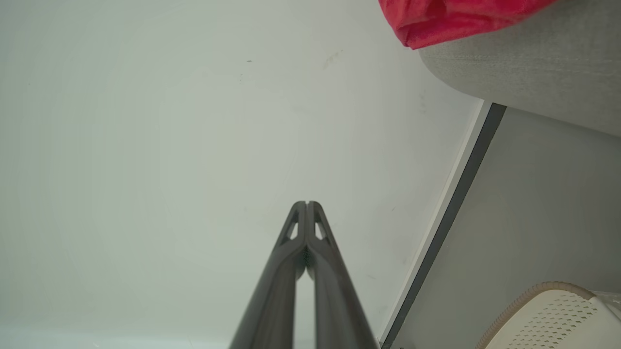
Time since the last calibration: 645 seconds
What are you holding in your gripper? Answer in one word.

Nothing

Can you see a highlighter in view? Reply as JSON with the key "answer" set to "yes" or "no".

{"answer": "no"}

Of point (336, 86) and point (267, 238), which sits deeper in the scene? Reply in plain English.

Of the two, point (336, 86) and point (267, 238), the farther is point (267, 238).

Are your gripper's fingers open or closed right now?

My gripper is closed, with the fingertips together.

What's the distance to the spot located at (291, 142) from the camera position in centimeters? Reply in plain English.

The spot located at (291, 142) has a depth from the camera of 56.7 cm.

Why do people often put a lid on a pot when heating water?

A lid traps heat and steam, so the water boils faster.

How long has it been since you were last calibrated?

It has been 645 seconds since the last calibration.

